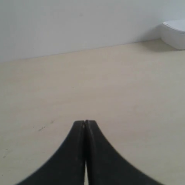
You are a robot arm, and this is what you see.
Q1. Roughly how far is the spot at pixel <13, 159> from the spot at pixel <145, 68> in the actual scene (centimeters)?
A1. 41.3 centimeters

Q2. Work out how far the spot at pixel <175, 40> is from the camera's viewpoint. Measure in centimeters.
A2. 63.7 centimeters

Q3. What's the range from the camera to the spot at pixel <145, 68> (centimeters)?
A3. 55.6 centimeters

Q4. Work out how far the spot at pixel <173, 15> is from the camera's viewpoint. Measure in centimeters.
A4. 70.0 centimeters

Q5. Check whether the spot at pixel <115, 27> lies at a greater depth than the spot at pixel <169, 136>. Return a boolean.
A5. True

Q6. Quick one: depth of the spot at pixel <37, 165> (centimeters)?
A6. 30.8 centimeters

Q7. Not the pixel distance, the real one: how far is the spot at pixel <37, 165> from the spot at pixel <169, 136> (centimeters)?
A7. 22.8 centimeters

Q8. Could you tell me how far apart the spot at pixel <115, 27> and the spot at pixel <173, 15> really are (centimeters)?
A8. 21.8 centimeters

